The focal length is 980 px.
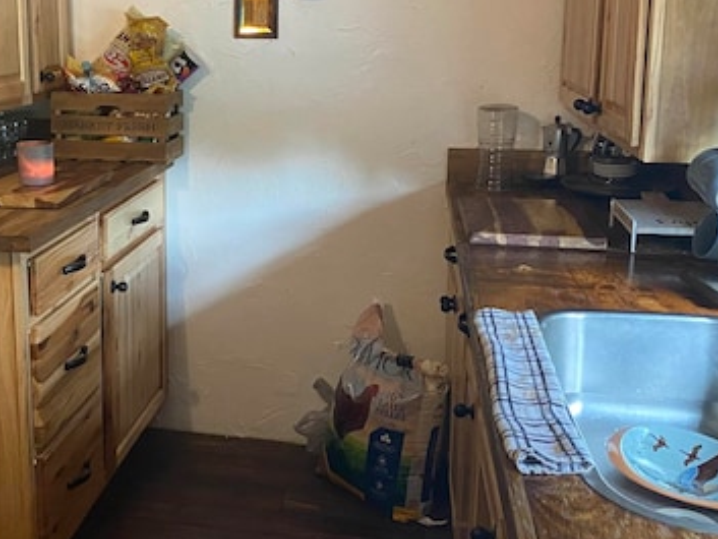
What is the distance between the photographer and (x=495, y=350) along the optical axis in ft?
5.37

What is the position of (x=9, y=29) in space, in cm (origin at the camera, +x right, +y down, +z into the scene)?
(-98, -67, 262)

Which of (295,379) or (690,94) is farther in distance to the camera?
(295,379)

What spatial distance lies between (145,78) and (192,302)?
0.79 meters

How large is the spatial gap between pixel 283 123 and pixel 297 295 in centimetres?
58

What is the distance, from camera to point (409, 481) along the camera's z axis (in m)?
2.90

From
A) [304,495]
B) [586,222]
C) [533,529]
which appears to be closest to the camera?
[533,529]

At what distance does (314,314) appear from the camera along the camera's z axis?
329 cm

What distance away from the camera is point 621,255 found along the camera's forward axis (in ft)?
7.66

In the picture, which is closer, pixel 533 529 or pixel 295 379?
pixel 533 529

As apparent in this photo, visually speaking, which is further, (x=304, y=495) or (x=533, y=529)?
(x=304, y=495)

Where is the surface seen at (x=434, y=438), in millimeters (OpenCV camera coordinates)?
(210, 479, 2877)

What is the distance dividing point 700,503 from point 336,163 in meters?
1.91

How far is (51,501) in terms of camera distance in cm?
234

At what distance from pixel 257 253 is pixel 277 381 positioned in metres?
0.44

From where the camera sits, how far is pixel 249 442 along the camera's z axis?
336 cm

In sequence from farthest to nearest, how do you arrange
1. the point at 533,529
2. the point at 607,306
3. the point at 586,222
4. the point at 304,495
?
the point at 304,495, the point at 586,222, the point at 607,306, the point at 533,529

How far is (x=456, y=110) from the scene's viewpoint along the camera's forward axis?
3.09 meters

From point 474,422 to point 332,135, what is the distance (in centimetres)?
142

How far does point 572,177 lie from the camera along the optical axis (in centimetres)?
293

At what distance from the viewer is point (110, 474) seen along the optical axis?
2818mm

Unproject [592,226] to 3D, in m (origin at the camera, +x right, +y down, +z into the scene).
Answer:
(0.58, -0.11, 2.52)

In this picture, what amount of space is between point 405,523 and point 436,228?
0.91 m
